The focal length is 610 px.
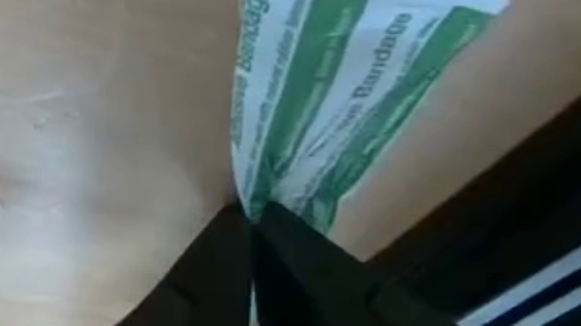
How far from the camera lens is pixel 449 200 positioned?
0.377 ft

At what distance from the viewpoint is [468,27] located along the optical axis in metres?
0.084

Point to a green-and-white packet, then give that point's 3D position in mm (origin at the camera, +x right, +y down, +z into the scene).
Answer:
(346, 91), at (8, -11, 91)

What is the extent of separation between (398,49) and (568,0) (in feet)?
0.071

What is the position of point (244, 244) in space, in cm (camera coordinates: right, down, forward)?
(-0.7, 1.1, 8.7)

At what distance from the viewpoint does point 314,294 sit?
2.86 inches

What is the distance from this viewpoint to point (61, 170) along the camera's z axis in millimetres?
87

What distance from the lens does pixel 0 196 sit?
3.48 inches

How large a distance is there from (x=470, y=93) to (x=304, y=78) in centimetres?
2.5

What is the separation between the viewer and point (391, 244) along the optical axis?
0.398 ft

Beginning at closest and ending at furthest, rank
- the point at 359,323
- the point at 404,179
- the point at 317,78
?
the point at 359,323
the point at 317,78
the point at 404,179

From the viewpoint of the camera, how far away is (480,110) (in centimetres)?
9.7

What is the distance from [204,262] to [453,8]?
0.150 feet

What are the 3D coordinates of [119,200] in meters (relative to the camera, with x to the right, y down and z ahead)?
(-0.027, 0.006, 0.095)

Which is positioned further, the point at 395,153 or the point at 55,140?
the point at 395,153

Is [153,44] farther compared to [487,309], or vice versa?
[487,309]

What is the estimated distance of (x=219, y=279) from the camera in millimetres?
74
